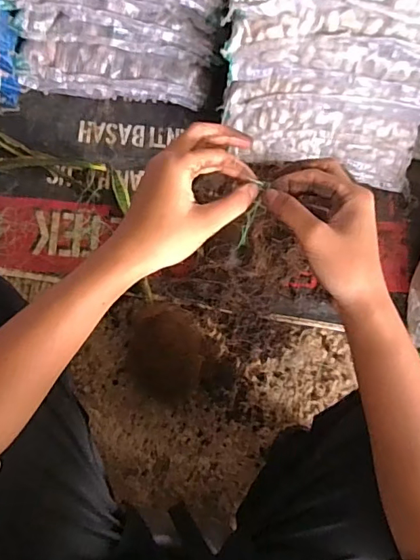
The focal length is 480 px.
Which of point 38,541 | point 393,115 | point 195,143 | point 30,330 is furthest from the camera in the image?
point 393,115

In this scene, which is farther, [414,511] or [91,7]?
[91,7]

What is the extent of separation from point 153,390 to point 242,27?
539 mm

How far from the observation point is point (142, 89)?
869 millimetres

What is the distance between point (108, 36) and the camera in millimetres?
785

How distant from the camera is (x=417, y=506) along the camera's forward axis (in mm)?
341

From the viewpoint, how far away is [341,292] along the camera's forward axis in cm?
34.6

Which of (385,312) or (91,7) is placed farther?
(91,7)

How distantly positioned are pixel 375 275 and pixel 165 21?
0.597 metres

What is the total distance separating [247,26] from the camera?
2.225 feet

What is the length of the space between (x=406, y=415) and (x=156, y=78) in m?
0.699

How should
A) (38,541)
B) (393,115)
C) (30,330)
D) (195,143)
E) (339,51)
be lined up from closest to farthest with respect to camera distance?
(30,330) < (195,143) < (38,541) < (339,51) < (393,115)

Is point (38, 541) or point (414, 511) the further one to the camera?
point (38, 541)

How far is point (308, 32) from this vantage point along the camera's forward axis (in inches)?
26.58

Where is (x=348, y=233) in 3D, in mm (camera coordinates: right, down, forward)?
(98, -32, 351)

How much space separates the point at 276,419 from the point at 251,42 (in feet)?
1.833

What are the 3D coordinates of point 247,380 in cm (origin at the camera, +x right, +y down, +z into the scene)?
(6.1, 16.5, 78.1)

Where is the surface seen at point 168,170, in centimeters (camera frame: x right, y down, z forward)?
(-3.0, -7.7, 34.7)

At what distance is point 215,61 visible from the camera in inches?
32.53

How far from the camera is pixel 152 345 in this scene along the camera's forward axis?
2.407 ft

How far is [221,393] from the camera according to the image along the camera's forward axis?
0.774 m

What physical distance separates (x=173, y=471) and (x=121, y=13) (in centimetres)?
70.7
